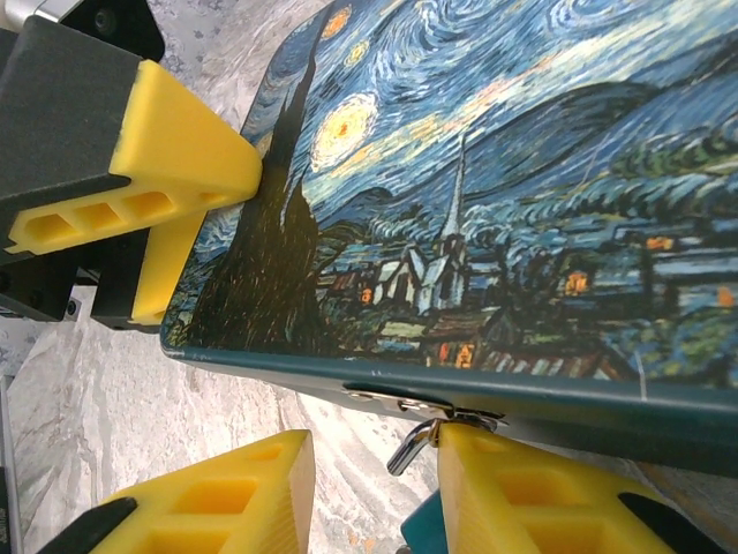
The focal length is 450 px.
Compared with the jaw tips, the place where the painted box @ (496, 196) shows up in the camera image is higher.
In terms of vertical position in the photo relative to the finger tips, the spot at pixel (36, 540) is further down.
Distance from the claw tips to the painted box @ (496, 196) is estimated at 5.6 centimetres.
